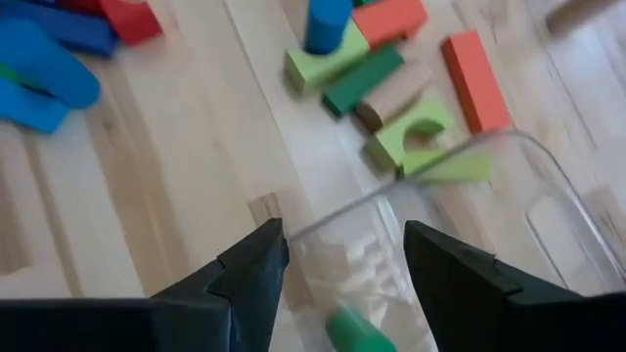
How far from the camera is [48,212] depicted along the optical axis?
0.736ft

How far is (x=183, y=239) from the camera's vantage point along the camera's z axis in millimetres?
234

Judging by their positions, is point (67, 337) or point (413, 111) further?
point (413, 111)

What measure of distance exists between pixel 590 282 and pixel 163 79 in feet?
1.29

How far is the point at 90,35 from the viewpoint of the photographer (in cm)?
23.3

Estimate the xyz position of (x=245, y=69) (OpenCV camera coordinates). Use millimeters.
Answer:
(-59, -89, 261)

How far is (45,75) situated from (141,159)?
75 mm

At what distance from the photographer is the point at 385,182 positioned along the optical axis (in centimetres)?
26.2

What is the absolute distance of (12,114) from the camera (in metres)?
0.22

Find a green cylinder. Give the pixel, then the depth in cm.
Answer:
[354, 330], 19.3 cm

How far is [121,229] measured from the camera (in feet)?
0.75

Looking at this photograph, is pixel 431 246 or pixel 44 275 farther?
pixel 44 275

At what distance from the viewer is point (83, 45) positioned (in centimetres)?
23.4

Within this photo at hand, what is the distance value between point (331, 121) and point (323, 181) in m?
0.05

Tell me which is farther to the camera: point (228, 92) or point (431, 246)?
point (228, 92)

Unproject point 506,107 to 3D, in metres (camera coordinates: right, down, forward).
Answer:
(0.161, -0.062, 0.272)

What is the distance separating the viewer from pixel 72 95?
223mm

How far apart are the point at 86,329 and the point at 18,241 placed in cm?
25.9
